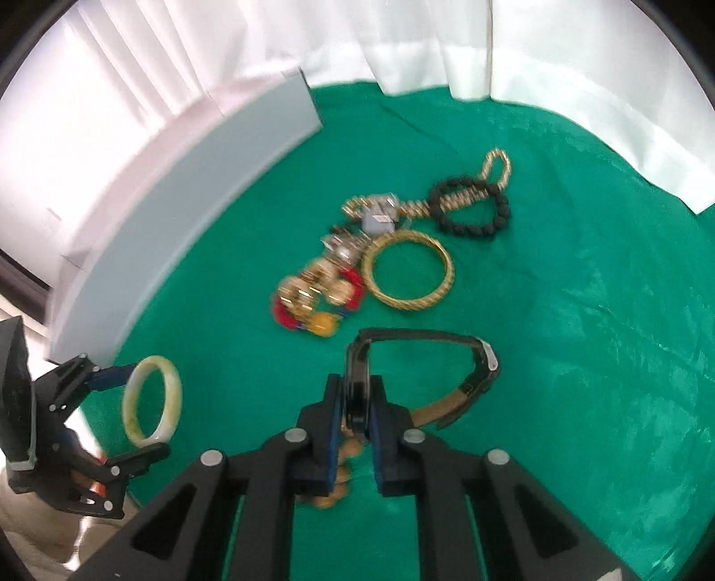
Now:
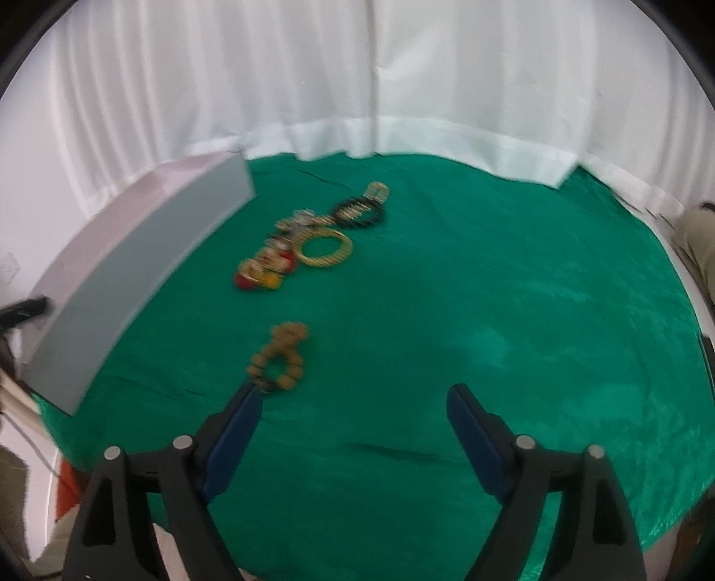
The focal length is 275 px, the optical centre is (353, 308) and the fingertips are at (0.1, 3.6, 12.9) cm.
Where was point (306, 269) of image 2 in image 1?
[377, 306]
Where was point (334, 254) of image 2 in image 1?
[421, 295]
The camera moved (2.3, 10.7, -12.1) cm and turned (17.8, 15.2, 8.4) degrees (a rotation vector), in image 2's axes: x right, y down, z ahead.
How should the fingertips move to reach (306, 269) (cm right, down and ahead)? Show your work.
In image 1: (377, 306)
Lens distortion: small
Corrected for the turn = (377, 306) rotated by (-17.8, -15.2, -8.4) degrees = (309, 397)
Disparity in y = 397 - 269 = 128 px
Pixels from centre = 397 - 308 = 89 px
Depth = (focal length × move down - pixels from centre × move ahead) / disparity = (275 × 10.7 - 89 × (-12.1)) / 128 = (2942.5 - (-1076.9)) / 128 = 4019.4 / 128 = 31.4 cm
Right of the camera = (x - centre x) × depth / focal length = (306 - 353) × 31.4 / 275 = -5.4 cm
Down from the camera = (y - centre y) × depth / focal length = (269 - 308) × 31.4 / 275 = -4.5 cm
Offset = (right, down, depth) - fingertips = (-5.4, -4.5, 31.4) - (0.1, 3.6, 12.9) = (-5.5, -8.1, 18.5) cm
Between the fingers? no
